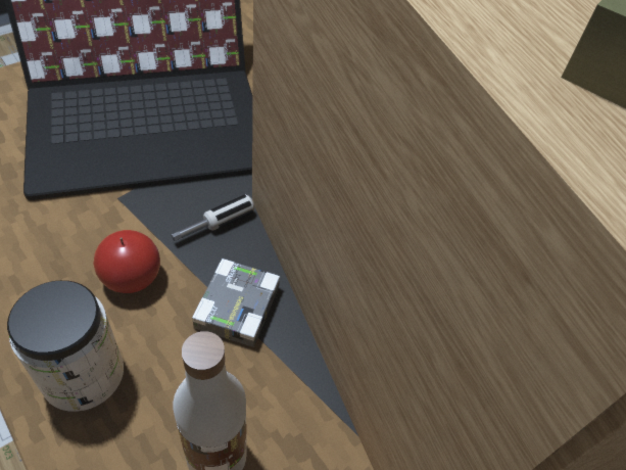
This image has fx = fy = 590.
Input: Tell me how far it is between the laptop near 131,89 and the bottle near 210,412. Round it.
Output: 62 centimetres
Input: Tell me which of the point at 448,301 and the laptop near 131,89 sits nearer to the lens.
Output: The point at 448,301
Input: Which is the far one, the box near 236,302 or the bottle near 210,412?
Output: The box
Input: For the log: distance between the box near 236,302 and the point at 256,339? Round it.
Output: 5 centimetres
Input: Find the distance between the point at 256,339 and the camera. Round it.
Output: 68 centimetres
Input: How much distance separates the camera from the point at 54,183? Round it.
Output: 79 centimetres
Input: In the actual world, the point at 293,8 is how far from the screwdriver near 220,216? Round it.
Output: 33 centimetres
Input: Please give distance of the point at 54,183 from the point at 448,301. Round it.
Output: 61 centimetres
